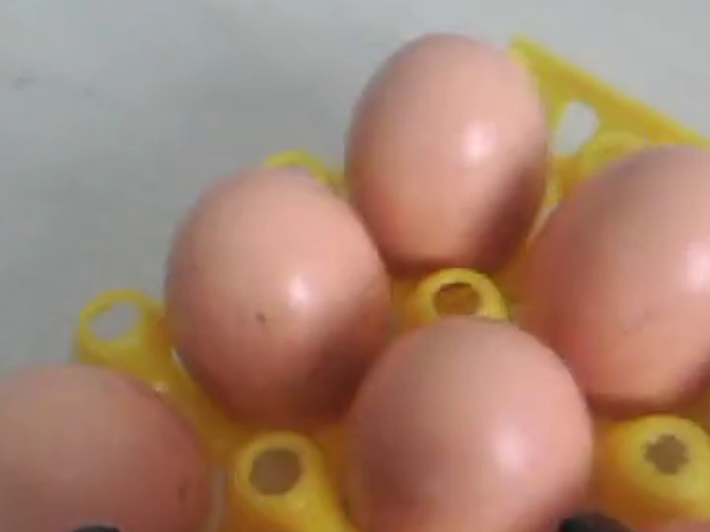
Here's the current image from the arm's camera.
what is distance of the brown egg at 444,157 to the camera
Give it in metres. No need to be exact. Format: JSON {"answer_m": 0.18}
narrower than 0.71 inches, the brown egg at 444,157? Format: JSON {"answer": false}
